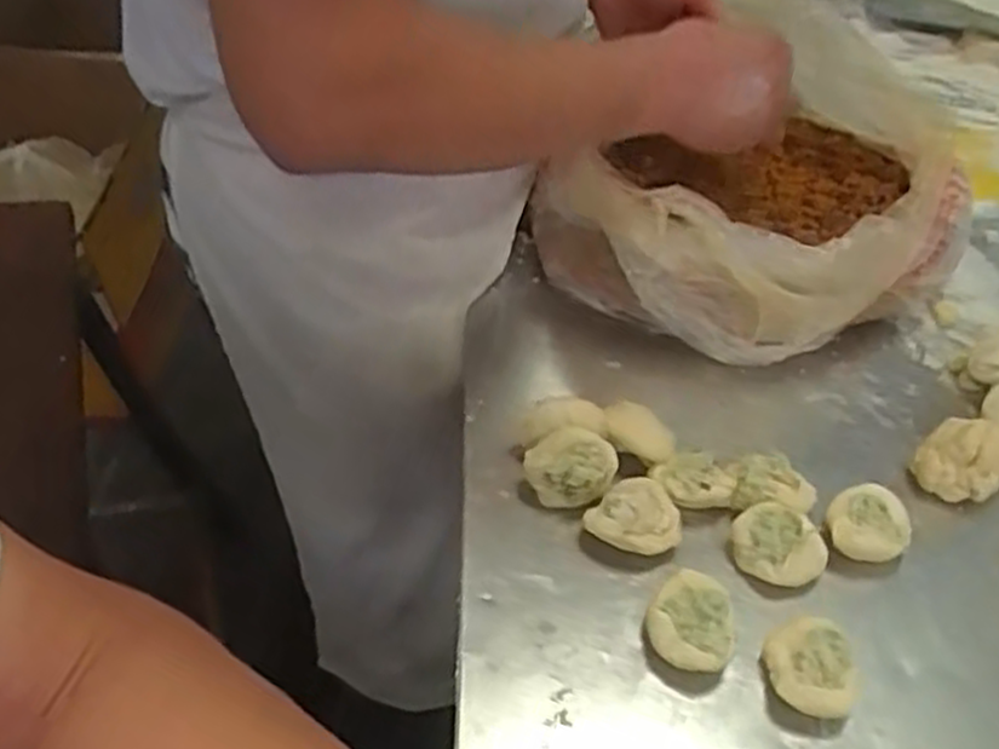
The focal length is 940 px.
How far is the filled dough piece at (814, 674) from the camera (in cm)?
50.5
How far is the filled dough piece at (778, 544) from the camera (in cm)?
54.8
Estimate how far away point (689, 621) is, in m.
0.503
